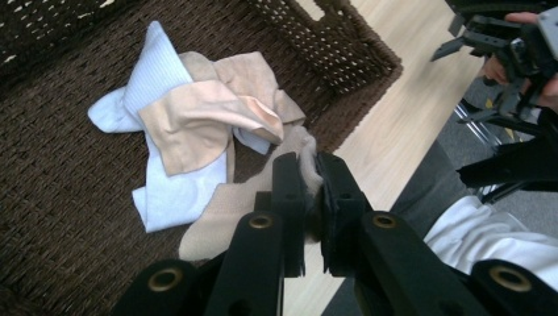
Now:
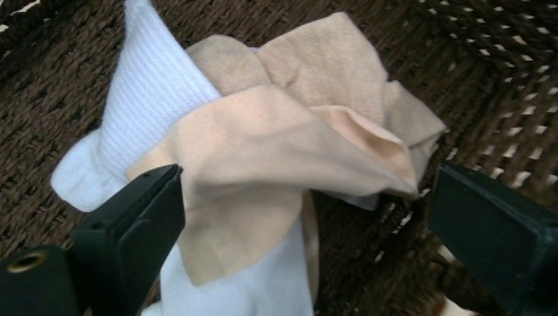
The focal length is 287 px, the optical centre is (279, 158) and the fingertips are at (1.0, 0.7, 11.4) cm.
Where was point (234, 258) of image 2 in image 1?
[189, 163]
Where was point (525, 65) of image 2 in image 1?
[346, 93]
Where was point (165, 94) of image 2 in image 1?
[166, 76]
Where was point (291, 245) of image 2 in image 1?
[219, 164]
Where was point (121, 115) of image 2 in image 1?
[141, 82]
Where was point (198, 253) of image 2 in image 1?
[171, 157]
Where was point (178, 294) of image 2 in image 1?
[156, 181]
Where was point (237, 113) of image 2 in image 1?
[201, 90]
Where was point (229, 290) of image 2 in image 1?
[185, 181]
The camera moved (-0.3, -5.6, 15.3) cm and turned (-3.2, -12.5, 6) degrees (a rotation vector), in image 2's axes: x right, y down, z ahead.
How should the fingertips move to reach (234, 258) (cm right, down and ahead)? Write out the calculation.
In image 1: (189, 163)
Lens distortion: small
With the camera's turn undone = (189, 163) rotated by (3.2, 12.5, -6) degrees = (254, 153)
Parallax in y = 153 - 258 = -105 px
Pixels from centre = 153 - 158 = -5 px
Depth = (focal length * move down - pixels from centre * move ahead) / parallax = (287 * (-5.6) - (-5) * 15.3) / (-105) = (-1607.2 - (-76.5)) / (-105) = -1530.7 / (-105) = 14.6 cm
Right of the camera = (x - centre x) * depth / focal length = (234 - 279) * 14.6 / 287 = -2.3 cm
Down from the camera = (y - centre y) * depth / focal length = (258 - 158) * 14.6 / 287 = 5.1 cm
From the fingertips = (right, down, depth) - fingertips = (-2.3, 5.1, 14.6) - (1.0, 0.7, 11.4) = (-3.3, 4.4, 3.2) cm
Between the fingers? no
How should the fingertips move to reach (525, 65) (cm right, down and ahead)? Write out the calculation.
In image 1: (346, 93)
Lens distortion: small
With the camera's turn undone = (346, 93) rotated by (3.2, 12.5, -6) degrees = (409, 59)
Parallax in x = 409 - 525 = -116 px
Pixels from centre = 409 - 279 = 130 px
Depth = (focal length * move right - pixels from centre * move ahead) / parallax = (287 * (-0.3) - 130 * 15.3) / (-116) = (-86.1 - 1989) / (-116) = -2075.1 / (-116) = 17.9 cm
Right of the camera ≈ 15.6 cm
Down from the camera ≈ -5.9 cm
From the fingertips = (right, down, depth) - fingertips = (15.6, -5.9, 17.9) - (1.0, 0.7, 11.4) = (14.6, -6.6, 6.5) cm
Between the fingers? no
